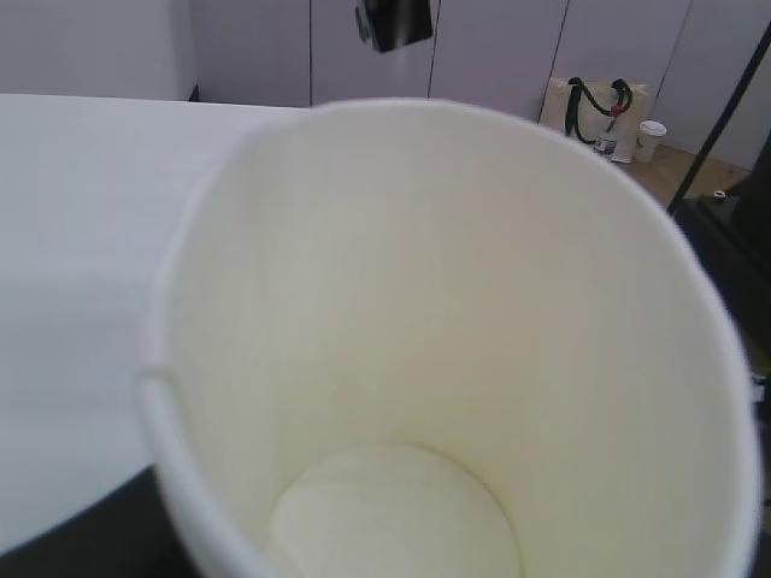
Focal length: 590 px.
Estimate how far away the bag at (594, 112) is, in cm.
244.5
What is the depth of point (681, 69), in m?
2.310
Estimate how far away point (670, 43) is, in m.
2.291
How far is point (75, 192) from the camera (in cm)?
34.9
